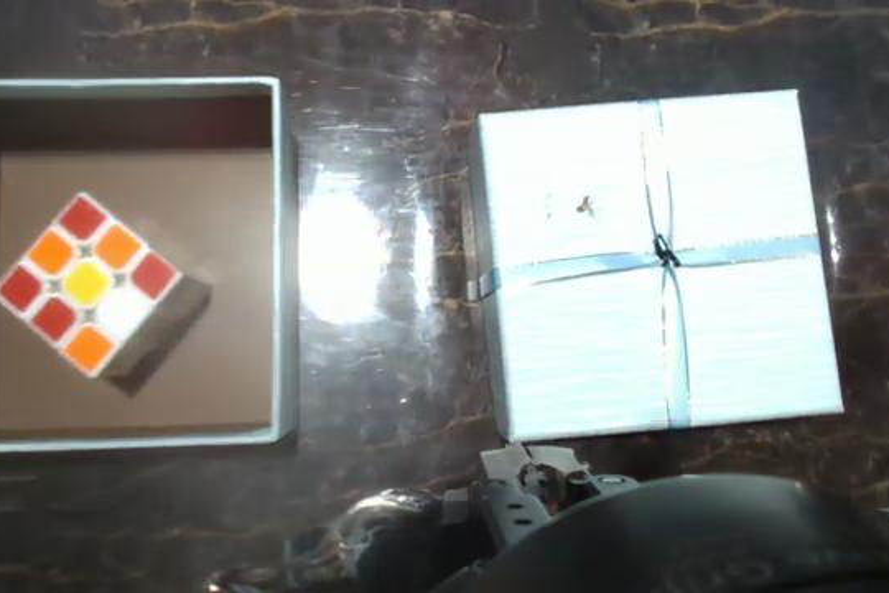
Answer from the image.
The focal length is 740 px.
If the colourful puzzle cube at x=89, y=284 tows the flat pale lid behind it, which way is the pair heading in the image, right or left?
(A) right (B) left
Answer: B
If a scanner moves across this frame right to left, which of the flat pale lid or the colourful puzzle cube at x=89, y=284 gets scanned earlier?
(A) the colourful puzzle cube (B) the flat pale lid
Answer: B
